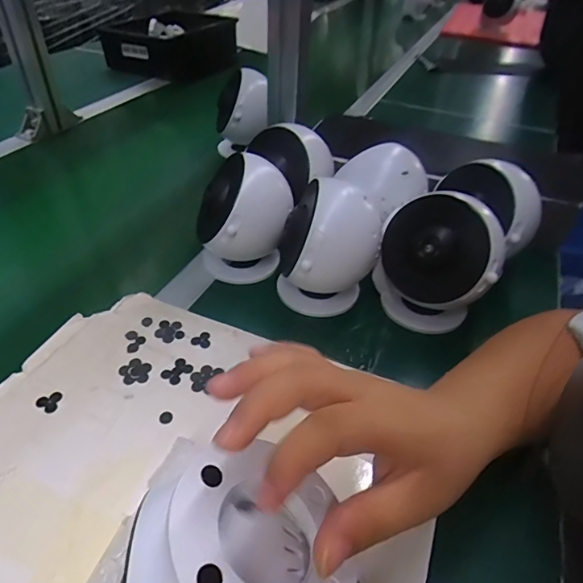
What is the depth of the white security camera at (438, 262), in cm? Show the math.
Endpoints: (438, 191), (438, 334)
Actual span ~ 13.4 cm
Span in pixels = 334 - 191 = 143 px
Focal length ~ 460 px
Distance = focal length * actual span / span in pixels = 460 * 13.4 / 143 = 43.1 cm
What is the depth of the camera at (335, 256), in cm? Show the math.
Endpoints: (328, 178), (328, 317)
Actual span ~ 13.5 cm
Span in pixels = 317 - 178 = 139 px
Distance = focal length * actual span / span in pixels = 460 * 13.5 / 139 = 44.7 cm
